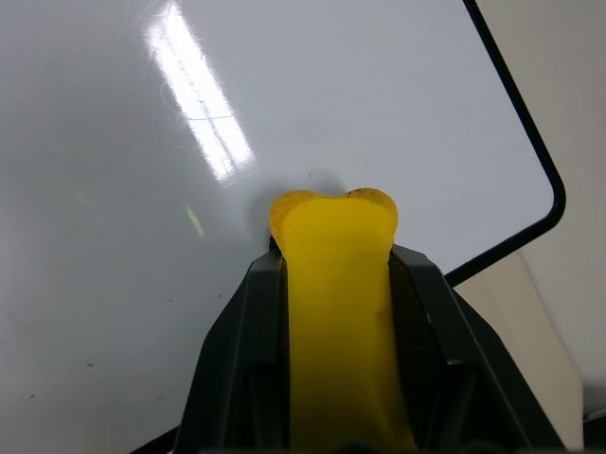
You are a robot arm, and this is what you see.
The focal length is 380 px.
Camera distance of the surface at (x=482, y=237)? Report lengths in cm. I'd say 11.9 cm.
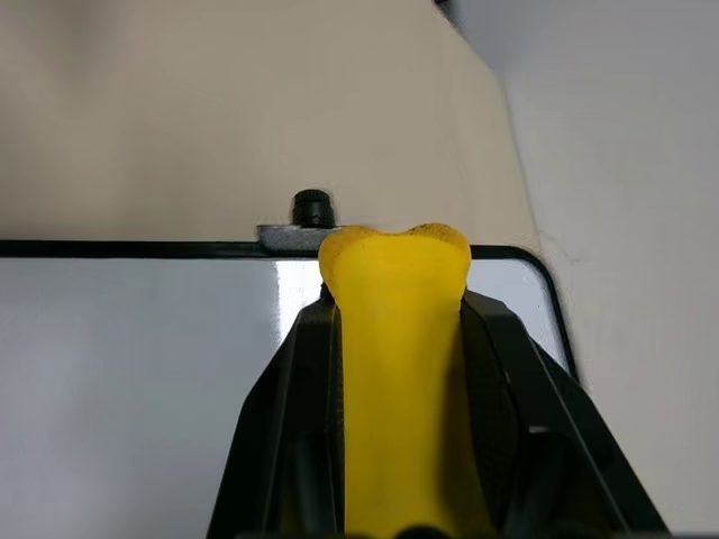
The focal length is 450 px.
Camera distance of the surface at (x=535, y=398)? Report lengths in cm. I'd say 6.5 cm.
